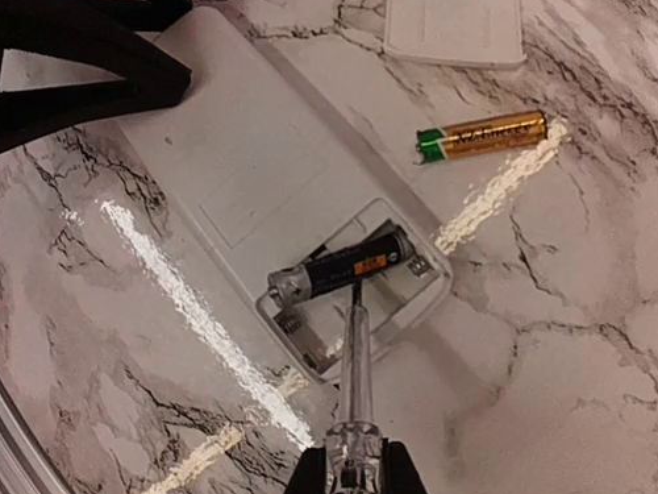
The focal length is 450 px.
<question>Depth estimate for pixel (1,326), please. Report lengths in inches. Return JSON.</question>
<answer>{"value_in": 6.5}</answer>
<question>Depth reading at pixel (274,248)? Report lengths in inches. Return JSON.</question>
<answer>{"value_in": 5.1}</answer>
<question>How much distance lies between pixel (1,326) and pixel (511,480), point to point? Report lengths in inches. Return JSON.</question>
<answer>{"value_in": 8.4}</answer>
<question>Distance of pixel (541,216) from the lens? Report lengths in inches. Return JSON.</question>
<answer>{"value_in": 5.3}</answer>
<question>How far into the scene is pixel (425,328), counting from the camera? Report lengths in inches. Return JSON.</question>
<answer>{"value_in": 5.5}</answer>
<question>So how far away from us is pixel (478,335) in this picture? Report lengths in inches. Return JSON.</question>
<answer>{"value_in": 5.3}</answer>
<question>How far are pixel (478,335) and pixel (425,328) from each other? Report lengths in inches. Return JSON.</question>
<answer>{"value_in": 0.7}</answer>
